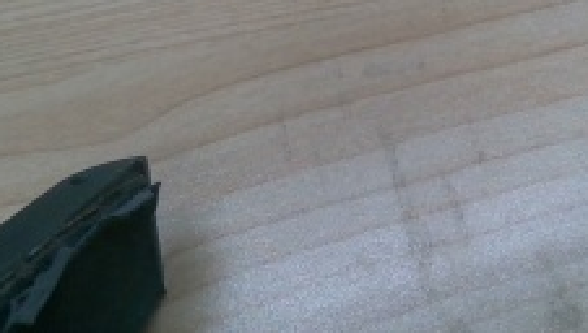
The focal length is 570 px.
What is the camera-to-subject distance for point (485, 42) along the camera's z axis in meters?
0.116

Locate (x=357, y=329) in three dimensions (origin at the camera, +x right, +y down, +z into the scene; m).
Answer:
(0.011, 0.028, 0.097)

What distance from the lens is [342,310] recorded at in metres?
0.098

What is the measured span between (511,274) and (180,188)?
0.207ft

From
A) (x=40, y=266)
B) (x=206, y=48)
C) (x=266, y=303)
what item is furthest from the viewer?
(x=206, y=48)

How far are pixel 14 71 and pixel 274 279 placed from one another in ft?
0.237

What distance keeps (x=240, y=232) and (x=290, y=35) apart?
44 mm

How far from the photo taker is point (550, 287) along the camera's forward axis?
9.5cm

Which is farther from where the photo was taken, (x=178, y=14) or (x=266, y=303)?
(x=178, y=14)

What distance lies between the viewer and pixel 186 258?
0.105m

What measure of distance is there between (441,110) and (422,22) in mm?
22

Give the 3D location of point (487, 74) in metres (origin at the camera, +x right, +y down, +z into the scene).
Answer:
(0.040, -0.019, 0.113)

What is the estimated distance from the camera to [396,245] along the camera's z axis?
101mm

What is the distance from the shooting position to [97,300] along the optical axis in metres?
0.074

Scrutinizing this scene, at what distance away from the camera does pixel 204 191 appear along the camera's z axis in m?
0.110

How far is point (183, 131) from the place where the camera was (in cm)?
11.6

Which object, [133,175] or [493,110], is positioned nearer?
[133,175]

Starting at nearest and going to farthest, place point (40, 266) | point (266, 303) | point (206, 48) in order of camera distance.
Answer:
point (40, 266) < point (266, 303) < point (206, 48)

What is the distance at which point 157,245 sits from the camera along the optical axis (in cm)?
8.7

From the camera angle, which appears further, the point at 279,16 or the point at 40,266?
the point at 279,16

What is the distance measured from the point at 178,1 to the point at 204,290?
0.214ft

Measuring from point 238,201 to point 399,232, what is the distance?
1.21 inches

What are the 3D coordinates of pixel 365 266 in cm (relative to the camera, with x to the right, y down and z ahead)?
(1.3, 1.8, 10.1)
